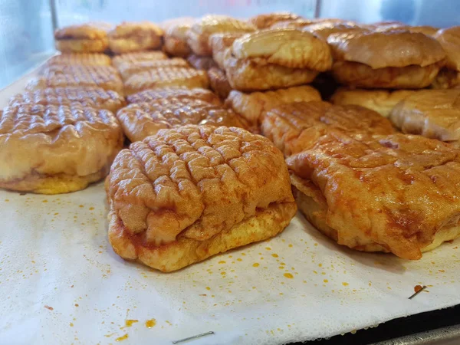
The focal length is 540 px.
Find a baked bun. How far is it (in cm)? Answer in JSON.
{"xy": [196, 195], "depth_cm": 23.5}
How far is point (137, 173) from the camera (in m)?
0.248
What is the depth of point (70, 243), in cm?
25.2
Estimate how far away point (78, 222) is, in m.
0.269
